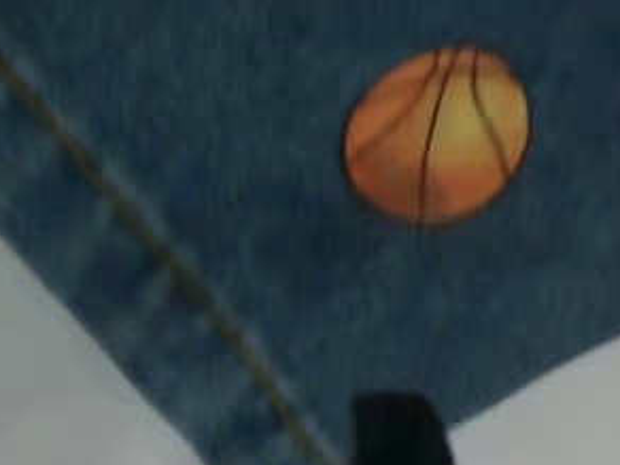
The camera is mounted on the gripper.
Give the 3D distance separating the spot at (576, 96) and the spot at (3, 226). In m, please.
0.09
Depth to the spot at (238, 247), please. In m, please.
0.21
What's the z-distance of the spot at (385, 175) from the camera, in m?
0.21
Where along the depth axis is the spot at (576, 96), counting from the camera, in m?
0.21
